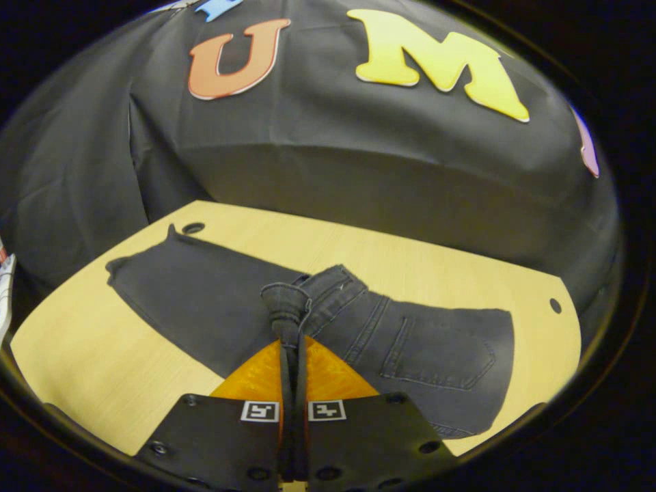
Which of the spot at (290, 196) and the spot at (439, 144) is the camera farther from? The spot at (290, 196).
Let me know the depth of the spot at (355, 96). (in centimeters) ~36.3 centimetres.
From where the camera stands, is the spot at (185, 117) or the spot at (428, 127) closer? The spot at (428, 127).
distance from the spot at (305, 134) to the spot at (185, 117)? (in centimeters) ~41.2 centimetres.
